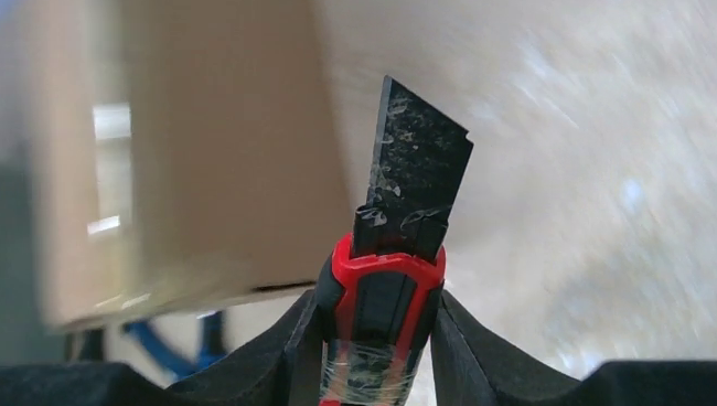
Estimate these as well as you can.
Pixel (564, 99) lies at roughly 285 mm from the camera.
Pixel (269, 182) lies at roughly 270 mm from the camera.
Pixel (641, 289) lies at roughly 256 mm from the camera.
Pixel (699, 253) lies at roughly 243 mm from the camera.
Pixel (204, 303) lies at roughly 225 mm from the camera.
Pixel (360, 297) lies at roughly 119 mm from the camera.
